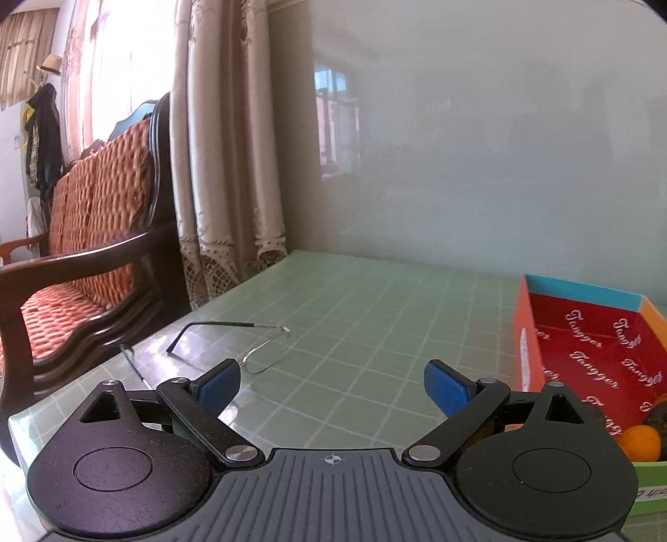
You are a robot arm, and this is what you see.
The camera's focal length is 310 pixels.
how far away is the point at column 214, row 157 from the camera in this shot
482 mm
i need the depth for the point at column 186, row 114
451 mm
What is the depth value of the point at column 268, row 121?
492 mm
Where along the depth axis is the point at column 498, row 254, counting from the camera?
439 mm
ok so the point at column 484, row 334 and the point at column 78, row 352, which one is further away from the camera in this shot
the point at column 78, row 352
Distance between the point at column 498, row 254 and the point at column 214, row 157 please
500 mm
How distant is the point at column 240, row 430 from the point at column 186, row 114?
521 mm
